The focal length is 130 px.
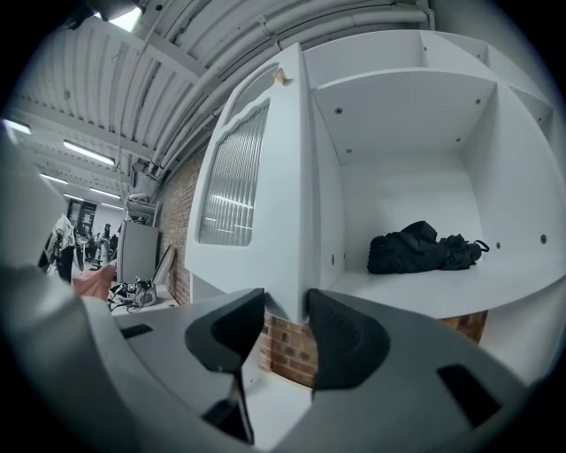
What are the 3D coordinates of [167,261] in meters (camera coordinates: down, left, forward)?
(0.349, 1.074, 0.970)

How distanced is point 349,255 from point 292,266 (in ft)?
0.88

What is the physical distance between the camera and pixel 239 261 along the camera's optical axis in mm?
133

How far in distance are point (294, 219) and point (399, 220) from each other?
12.18 inches

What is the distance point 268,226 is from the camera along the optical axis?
0.391 ft

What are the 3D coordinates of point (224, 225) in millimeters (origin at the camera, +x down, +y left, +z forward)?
(3, 88, 184)

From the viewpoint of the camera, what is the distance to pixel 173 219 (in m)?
1.34

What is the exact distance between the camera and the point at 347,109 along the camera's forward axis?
0.20 metres

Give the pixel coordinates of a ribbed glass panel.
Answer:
[232,172]

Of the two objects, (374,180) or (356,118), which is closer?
(356,118)

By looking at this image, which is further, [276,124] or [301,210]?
[276,124]

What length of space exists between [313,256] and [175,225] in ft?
5.62

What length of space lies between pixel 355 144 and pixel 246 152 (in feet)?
0.87

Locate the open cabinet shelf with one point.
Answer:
(443, 287)

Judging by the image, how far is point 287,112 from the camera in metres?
0.13

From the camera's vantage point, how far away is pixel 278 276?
0.355 ft

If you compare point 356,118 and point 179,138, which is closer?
point 356,118

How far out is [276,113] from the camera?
0.14m

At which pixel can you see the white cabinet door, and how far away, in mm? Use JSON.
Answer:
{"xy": [265, 221], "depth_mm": 121}

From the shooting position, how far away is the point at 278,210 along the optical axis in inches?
4.61
